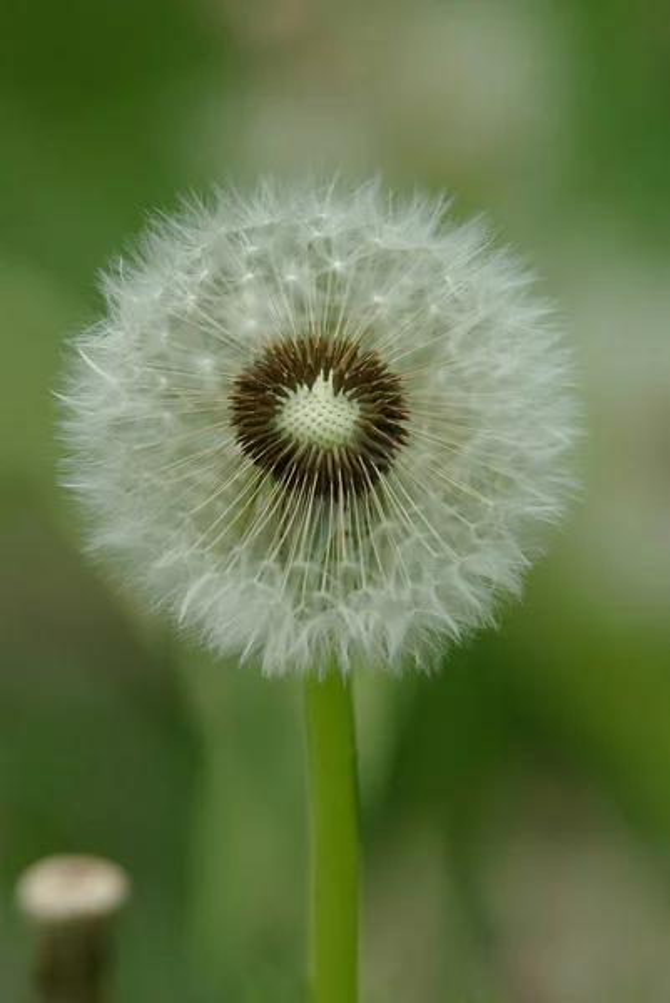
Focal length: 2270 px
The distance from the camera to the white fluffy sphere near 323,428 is 7.6 in.
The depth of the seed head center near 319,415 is 7.6 in.
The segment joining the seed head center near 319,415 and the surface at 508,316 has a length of 0.9 in.
